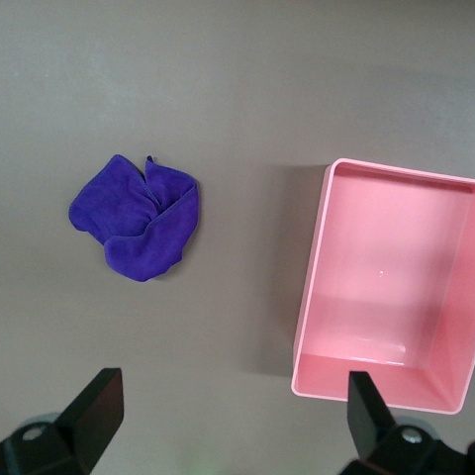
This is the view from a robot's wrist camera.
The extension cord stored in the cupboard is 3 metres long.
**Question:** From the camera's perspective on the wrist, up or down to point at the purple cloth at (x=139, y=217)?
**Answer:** Up, in the image.

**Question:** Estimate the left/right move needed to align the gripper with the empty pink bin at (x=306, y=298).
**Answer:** Should be 7.0 cm right.

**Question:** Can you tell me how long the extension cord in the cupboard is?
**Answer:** The extension cord is 3 metres long.

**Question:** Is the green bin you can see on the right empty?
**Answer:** It's empty, but pink, not green.

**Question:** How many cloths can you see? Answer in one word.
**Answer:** One

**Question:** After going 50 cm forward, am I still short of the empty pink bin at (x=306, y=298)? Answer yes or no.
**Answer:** No.

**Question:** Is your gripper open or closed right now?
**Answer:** My gripper is open.

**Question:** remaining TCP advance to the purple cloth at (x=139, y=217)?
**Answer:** 39.0 cm ahead.

